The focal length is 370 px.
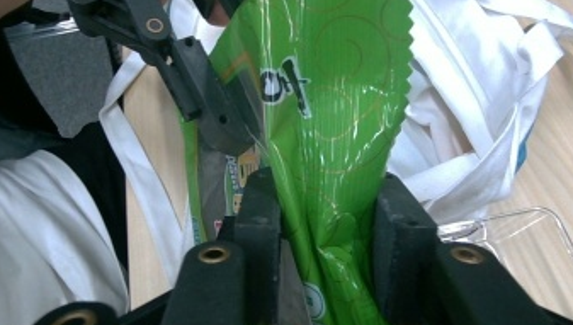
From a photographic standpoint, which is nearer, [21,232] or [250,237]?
[250,237]

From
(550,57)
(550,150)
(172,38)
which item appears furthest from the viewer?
(550,150)

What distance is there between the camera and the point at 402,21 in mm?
84

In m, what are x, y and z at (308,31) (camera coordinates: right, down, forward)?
(0.005, -0.029, 0.082)

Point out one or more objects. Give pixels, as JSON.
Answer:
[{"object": "crinkled film", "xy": [329, 140]}]

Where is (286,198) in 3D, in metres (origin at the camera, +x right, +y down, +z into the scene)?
(0.000, 0.008, 0.086)

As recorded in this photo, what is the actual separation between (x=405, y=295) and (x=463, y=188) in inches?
5.29

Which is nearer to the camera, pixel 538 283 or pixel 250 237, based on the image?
pixel 250 237

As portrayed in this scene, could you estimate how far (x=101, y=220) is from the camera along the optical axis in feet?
1.187

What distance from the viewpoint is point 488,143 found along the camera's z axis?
236mm

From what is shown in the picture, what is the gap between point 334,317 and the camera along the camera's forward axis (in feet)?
0.282

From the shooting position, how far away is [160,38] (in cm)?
11.7

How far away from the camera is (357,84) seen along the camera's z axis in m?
0.086

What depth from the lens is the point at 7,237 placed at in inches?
12.05

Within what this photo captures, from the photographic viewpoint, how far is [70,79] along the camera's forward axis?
48.45 inches

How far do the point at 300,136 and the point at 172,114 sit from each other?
0.952ft

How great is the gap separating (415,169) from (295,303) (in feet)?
0.734

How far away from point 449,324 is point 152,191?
28.8cm
